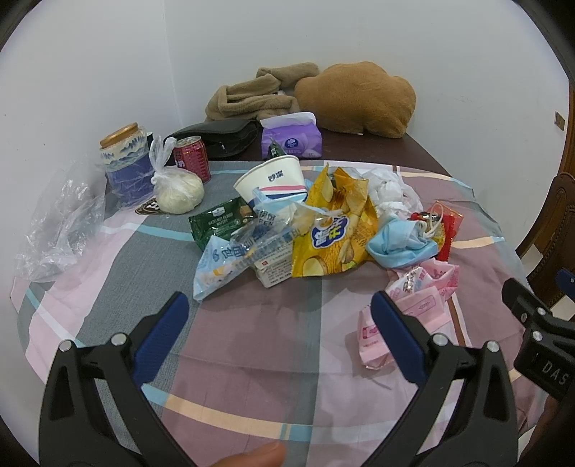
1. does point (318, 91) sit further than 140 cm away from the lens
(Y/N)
N
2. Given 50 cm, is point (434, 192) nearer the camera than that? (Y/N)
Y
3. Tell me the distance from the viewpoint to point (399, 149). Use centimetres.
51.9 cm
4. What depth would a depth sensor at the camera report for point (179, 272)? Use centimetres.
24.2 cm
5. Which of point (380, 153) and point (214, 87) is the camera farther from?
point (214, 87)
